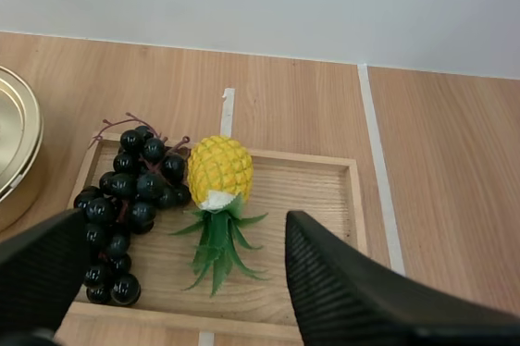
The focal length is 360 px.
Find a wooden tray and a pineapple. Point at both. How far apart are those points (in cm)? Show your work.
Wooden tray: pixel (315, 185), depth ≈ 35.1 cm
Pineapple: pixel (218, 165), depth ≈ 29.3 cm
Difference across the image ≈ 9.6 cm
Depth difference = 35.1 − 29.3 = 5.8 cm
Distance = √(difference across the image² + depth difference²) = √(9.6² + 5.8²) = 11.2 cm
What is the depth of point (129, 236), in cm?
28.7
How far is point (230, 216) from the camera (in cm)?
28.5
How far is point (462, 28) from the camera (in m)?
0.40
